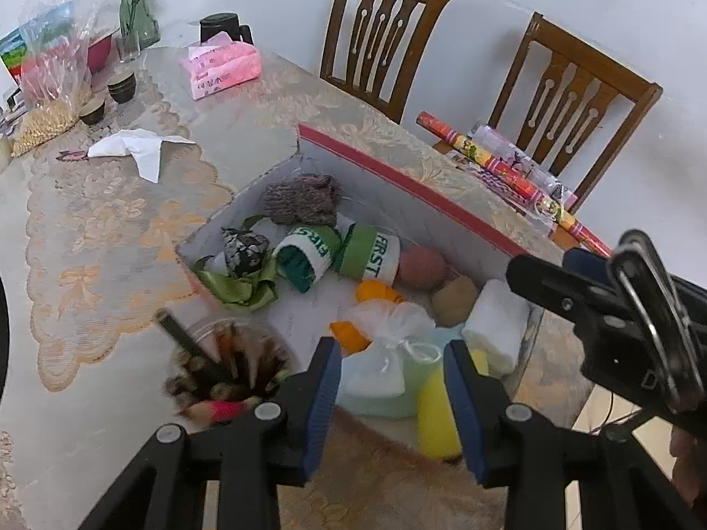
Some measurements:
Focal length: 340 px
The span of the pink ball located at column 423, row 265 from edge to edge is 43 millimetres.
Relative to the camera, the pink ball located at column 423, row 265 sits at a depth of 293 millimetres.
